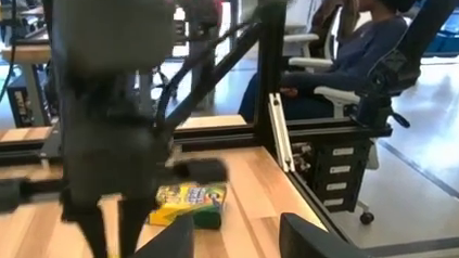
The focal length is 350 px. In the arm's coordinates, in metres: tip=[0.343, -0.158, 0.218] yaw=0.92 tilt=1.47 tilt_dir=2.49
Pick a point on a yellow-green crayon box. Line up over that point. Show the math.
Yellow-green crayon box: at (186, 197)
Where the gripper would land: below the image
Gap right in the image ≈ -0.030 m
Gap up in the image ≈ 0.335 m
Image right, in the arm's axes = (cos(yaw), sin(yaw)) = (cos(0.92), sin(0.92)) = (0.606, 0.796)
Image up, in the arm's axes = (-sin(yaw), cos(yaw)) = (-0.796, 0.606)
Move = gap right × image right + gap up × image up = -0.030 × (0.606, 0.796) + 0.335 × (-0.796, 0.606) = (-0.285, 0.179) m
New position = tip + move = (0.343, -0.158) + (-0.285, 0.179) = (0.058, 0.021) m
Distance to move = √((-0.285)² + 0.179²) = 0.337 m
Lined up already (within 0.02 m)? 0.337 ≥ 0.02, so no
